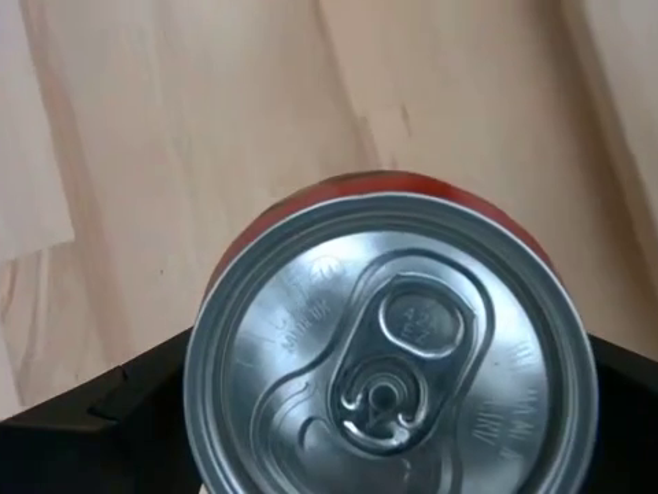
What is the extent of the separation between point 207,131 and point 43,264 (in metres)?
0.098

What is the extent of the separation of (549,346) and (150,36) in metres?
0.213

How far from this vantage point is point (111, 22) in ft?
0.686

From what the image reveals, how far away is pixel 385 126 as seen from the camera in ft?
0.622

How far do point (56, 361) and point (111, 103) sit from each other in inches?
4.75

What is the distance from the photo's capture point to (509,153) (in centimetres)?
18.2

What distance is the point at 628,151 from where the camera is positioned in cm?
13.8

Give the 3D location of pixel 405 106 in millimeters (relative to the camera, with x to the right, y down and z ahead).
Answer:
(33, -60, 189)

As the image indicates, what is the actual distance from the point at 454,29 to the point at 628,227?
0.109 metres

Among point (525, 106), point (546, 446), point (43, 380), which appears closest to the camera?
point (546, 446)

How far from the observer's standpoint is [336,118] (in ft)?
0.631

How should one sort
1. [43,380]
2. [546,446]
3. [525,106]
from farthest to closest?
1. [43,380]
2. [525,106]
3. [546,446]

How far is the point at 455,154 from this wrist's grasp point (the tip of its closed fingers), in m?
0.104

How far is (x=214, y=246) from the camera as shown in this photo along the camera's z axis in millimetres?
196

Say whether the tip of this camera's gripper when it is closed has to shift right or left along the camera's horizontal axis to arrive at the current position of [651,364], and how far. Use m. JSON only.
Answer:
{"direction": "right", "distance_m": 0.042}

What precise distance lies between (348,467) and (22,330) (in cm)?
19.9

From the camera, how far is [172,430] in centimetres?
7.5

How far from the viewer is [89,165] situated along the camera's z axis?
206mm

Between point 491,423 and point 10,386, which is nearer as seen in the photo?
point 491,423

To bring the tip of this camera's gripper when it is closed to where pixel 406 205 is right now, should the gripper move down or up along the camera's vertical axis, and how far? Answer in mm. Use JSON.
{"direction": "up", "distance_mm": 26}

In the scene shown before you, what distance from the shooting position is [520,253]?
68mm

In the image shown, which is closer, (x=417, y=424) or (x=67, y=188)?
(x=417, y=424)

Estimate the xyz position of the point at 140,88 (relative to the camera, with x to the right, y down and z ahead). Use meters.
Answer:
(-0.086, -0.073, 0.205)

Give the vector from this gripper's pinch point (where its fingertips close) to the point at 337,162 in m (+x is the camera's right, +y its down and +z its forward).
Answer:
(-0.009, -0.056, 0.083)

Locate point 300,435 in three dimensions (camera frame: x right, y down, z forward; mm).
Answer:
(-4, 30, 70)

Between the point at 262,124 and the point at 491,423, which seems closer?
the point at 491,423
